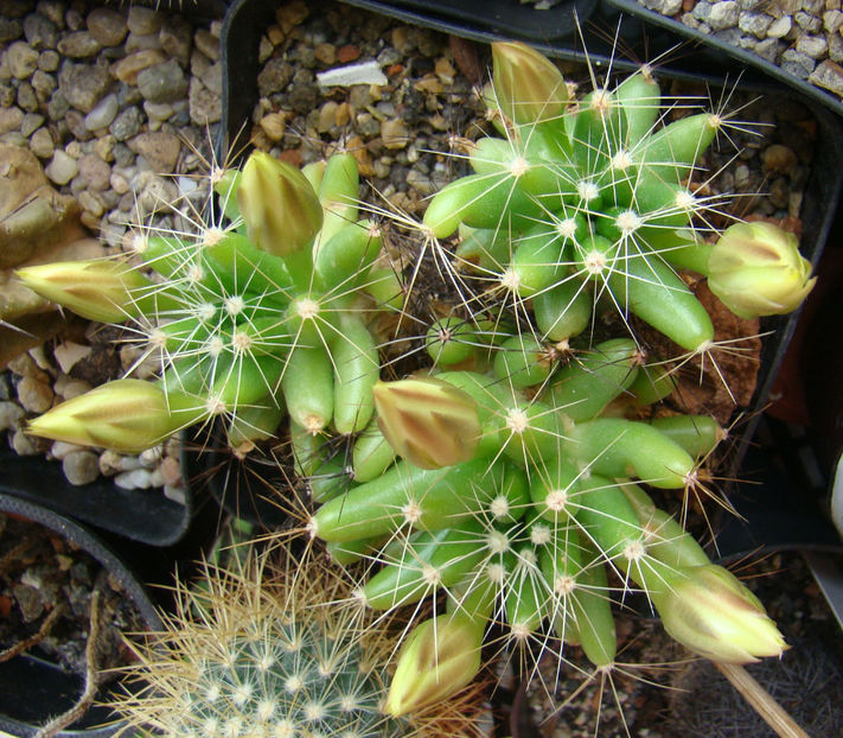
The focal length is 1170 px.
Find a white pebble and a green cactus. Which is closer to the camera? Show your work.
White pebble: pixel (352, 75), depth: about 22.2 cm
Green cactus: pixel (593, 207), depth: about 17.1 cm
Comparison: 17.1 < 22.2
Closer to the camera: green cactus
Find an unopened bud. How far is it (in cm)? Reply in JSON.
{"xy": [120, 415], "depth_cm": 16.6}
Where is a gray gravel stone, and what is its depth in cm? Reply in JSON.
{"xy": [83, 84], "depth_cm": 23.5}
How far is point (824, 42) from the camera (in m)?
0.184
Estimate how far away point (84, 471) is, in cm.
24.1
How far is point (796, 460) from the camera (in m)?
0.228
